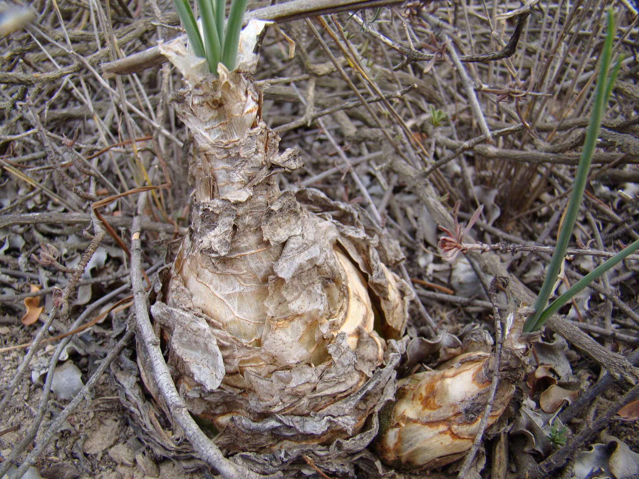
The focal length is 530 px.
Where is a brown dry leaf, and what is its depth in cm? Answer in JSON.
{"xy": [32, 308], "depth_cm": 24.2}
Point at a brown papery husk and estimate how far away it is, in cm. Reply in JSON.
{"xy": [273, 292], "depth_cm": 18.9}
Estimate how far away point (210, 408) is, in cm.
19.5
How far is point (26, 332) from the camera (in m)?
0.245
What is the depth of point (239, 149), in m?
0.175
